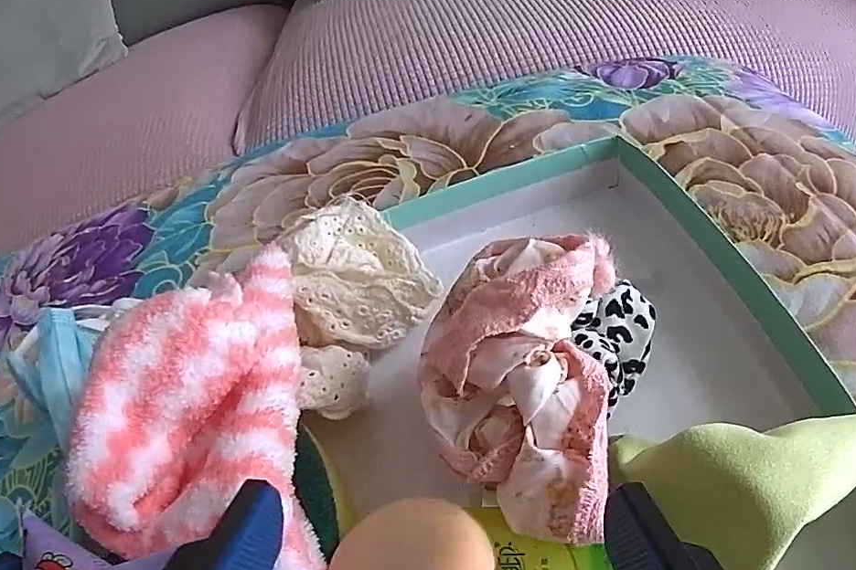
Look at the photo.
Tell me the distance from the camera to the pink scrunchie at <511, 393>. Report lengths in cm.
14.9

